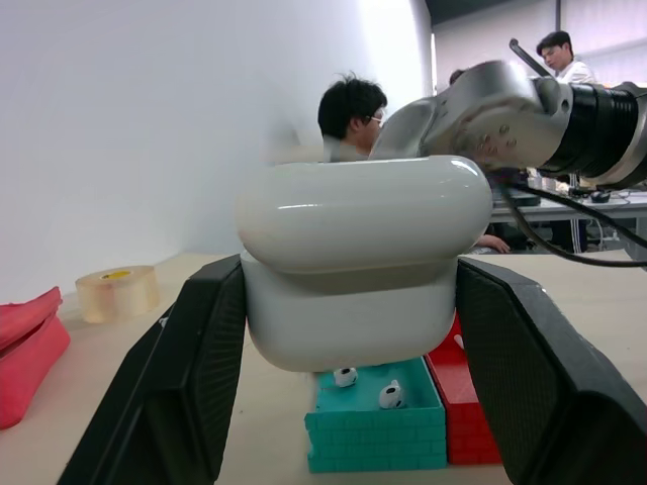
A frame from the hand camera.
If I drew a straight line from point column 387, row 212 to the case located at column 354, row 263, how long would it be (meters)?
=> 0.012 m
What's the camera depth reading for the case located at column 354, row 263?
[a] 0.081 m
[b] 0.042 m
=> [a] 0.081 m
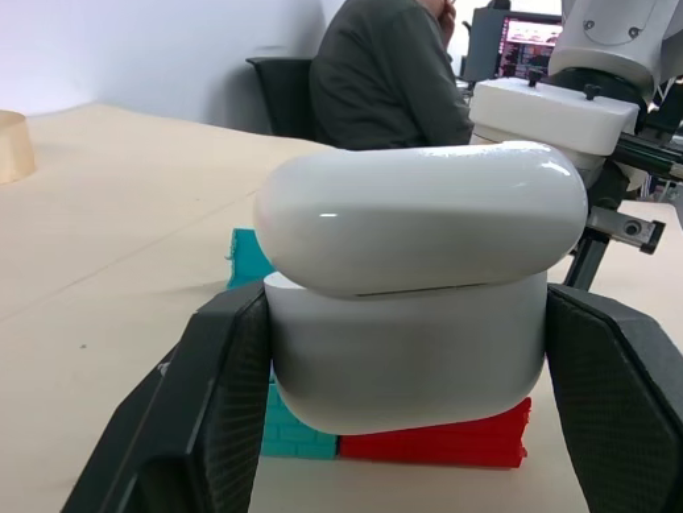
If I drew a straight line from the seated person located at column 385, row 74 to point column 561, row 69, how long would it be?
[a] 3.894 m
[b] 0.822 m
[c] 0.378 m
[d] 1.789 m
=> [b] 0.822 m
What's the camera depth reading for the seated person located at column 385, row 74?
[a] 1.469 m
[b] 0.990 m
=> [b] 0.990 m
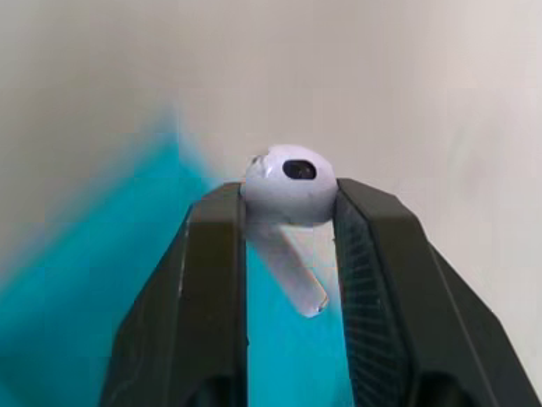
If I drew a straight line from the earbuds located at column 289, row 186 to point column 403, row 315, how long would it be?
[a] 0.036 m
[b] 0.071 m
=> [a] 0.036 m
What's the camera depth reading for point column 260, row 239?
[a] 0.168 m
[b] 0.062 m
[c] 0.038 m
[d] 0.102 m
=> [d] 0.102 m
